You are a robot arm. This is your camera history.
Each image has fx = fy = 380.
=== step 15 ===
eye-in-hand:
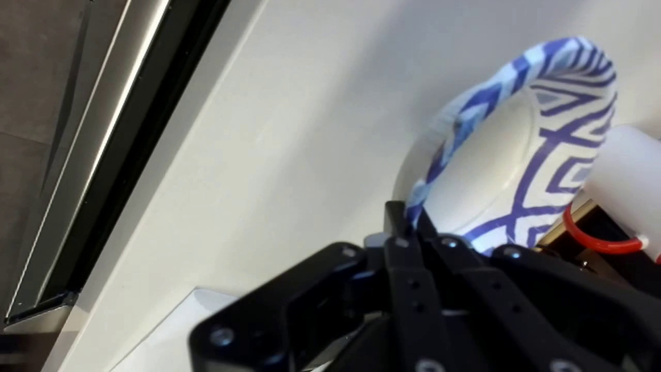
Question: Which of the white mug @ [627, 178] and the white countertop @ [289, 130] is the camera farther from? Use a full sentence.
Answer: As for the white mug @ [627, 178] and the white countertop @ [289, 130], the farther away is the white mug.

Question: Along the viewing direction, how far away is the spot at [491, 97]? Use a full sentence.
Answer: Looking through the camera, the spot at [491, 97] is about 13 cm away.

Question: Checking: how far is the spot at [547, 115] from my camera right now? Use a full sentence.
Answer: The depth at the spot at [547, 115] is 19 cm.

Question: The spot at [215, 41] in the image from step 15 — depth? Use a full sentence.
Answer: From the lens, the spot at [215, 41] in the image from step 15 is about 20 cm away.

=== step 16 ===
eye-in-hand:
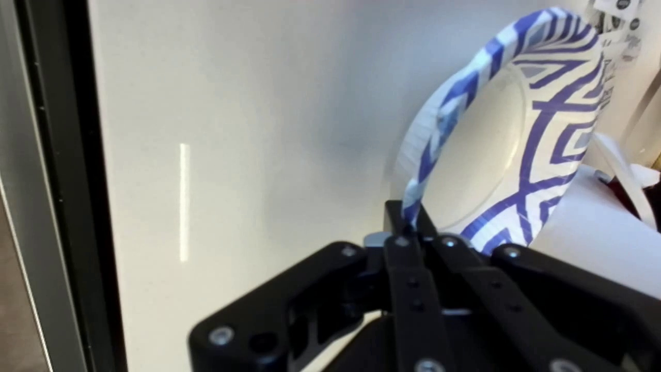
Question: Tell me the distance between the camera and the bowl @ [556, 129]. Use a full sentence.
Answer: From the lens, the bowl @ [556, 129] is about 20 cm away.

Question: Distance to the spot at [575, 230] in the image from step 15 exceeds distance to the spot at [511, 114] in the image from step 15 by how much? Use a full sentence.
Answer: Depth-wise, the spot at [575, 230] in the image from step 15 exceeds the spot at [511, 114] in the image from step 15 by 23 cm.

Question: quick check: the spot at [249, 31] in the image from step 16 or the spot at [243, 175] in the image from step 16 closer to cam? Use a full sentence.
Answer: Between the spot at [243, 175] in the image from step 16 and the spot at [249, 31] in the image from step 16, the nearer to the camera turns out to be the spot at [249, 31] in the image from step 16.

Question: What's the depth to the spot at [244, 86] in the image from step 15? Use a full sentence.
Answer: The spot at [244, 86] in the image from step 15 is at a depth of 20 cm.

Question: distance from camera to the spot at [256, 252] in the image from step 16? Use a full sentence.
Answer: The camera is separated from the spot at [256, 252] in the image from step 16 by 19 cm.

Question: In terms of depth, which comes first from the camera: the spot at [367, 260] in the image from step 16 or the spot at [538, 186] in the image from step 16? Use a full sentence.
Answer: Of the spot at [367, 260] in the image from step 16 and the spot at [538, 186] in the image from step 16, the one in front from the camera's view is the spot at [367, 260] in the image from step 16.

